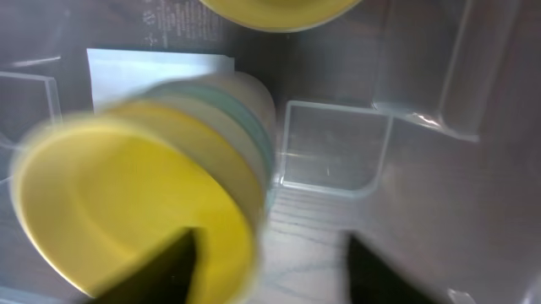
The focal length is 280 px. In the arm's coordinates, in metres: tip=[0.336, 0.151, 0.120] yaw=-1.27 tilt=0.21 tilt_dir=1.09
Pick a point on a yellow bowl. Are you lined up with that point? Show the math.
Yellow bowl: pixel (265, 15)
Spot straight below the gripper: (293, 150)
Offset right in the image ≈ -0.013 m
Offset up in the image ≈ 0.089 m
Image right, in the arm's axes = (cos(yaw), sin(yaw)) = (cos(-1.27), sin(-1.27)) = (0.296, -0.955)
Image up, in the arm's axes = (-sin(yaw), cos(yaw)) = (0.955, 0.296)
Move = offset right * image right + offset up * image up = -0.013 * (0.296, -0.955) + 0.089 * (0.955, 0.296) = (0.081, 0.039) m
Target = tip + move = (0.336, 0.151) + (0.081, 0.039) = (0.417, 0.190) m
Length of the move = sqrt(0.081^2 + 0.039^2) = 0.090 m
Lined up (within 0.02 m)? 0.090 >= 0.02, so no
